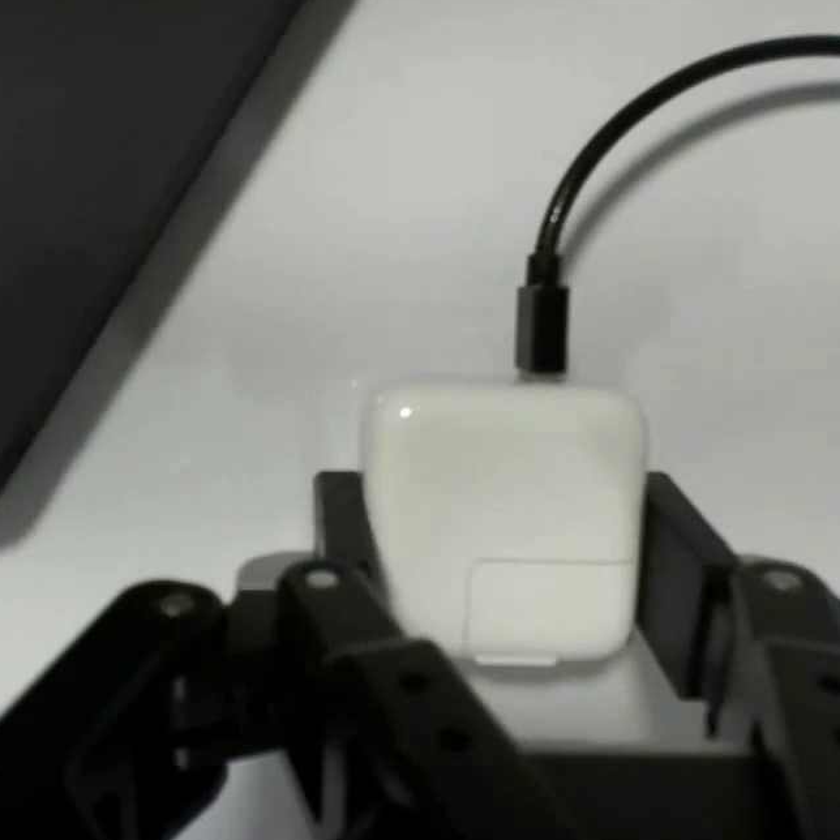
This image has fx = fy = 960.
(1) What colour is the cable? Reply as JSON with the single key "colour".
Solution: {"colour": "black"}
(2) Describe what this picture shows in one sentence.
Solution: A gripper is positioned around a white, rounded power adapter with a cable plugged into it, on a pale surface with a dark flat-edged object in the upper left corner.
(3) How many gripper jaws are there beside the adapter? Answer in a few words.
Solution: Two jaws
(4) Estimate the camera's range to the white adapter block at (x=496, y=474). [inches] A rough figure will do.
Solution: 6 inches
